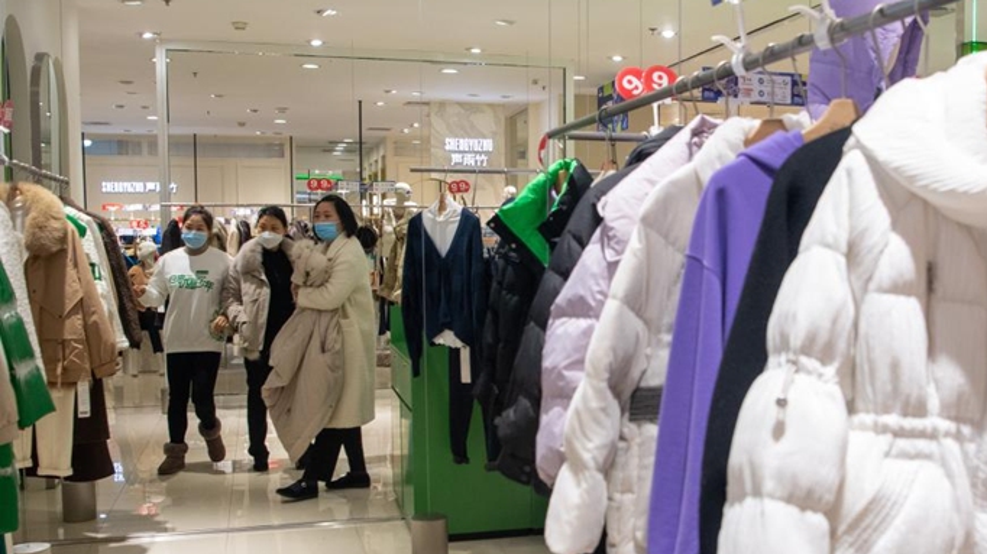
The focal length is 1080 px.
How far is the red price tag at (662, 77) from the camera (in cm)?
344.3
